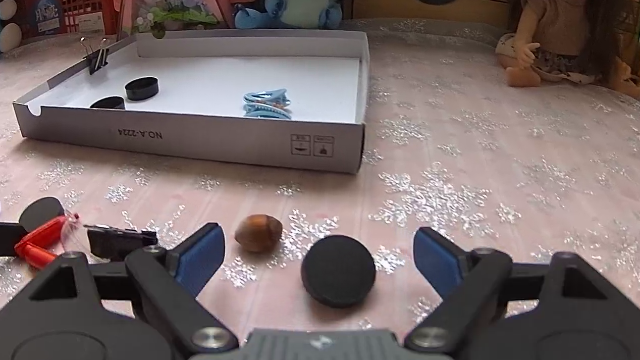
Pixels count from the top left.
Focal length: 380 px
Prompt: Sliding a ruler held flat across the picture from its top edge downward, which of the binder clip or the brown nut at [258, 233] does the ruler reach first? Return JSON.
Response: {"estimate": "the binder clip"}

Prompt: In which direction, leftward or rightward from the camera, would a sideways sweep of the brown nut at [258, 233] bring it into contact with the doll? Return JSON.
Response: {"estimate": "rightward"}

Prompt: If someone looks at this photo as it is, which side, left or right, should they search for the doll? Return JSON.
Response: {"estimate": "right"}

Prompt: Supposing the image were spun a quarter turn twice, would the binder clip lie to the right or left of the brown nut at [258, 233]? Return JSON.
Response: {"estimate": "right"}

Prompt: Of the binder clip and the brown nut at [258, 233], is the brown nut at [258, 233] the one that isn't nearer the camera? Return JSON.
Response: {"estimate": "no"}

